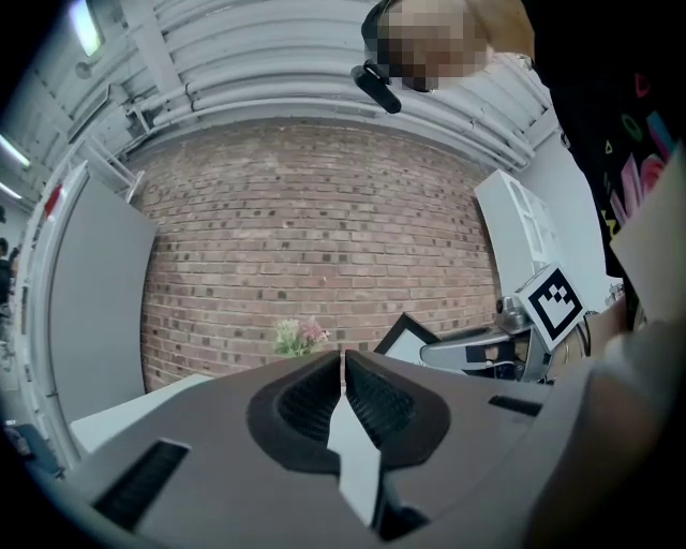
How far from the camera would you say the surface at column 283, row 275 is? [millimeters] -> 748 millimeters.
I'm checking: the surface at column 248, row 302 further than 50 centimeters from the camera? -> Yes.
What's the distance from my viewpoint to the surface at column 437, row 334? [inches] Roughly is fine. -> 31 inches.
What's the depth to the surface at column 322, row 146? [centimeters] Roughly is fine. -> 100 centimeters.
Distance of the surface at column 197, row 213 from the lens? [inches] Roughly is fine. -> 30 inches.
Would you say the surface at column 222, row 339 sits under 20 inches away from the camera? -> No.
